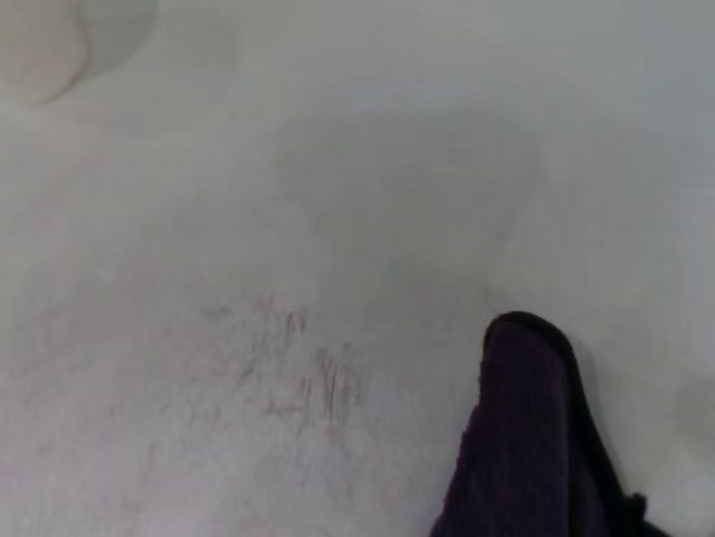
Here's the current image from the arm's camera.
The streaks seen at (292, 369) are how far from the spot at (410, 245)? Tell me briefly. Answer: Estimated: 6.8 cm.
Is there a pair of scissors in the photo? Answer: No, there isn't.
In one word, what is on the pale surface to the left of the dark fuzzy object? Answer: Marks
camera to the spot at (64, 226) distance pls
Tell me briefly. Answer: Its depth is about 28.8 cm.
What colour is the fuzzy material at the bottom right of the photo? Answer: It is dark purple with black edging.
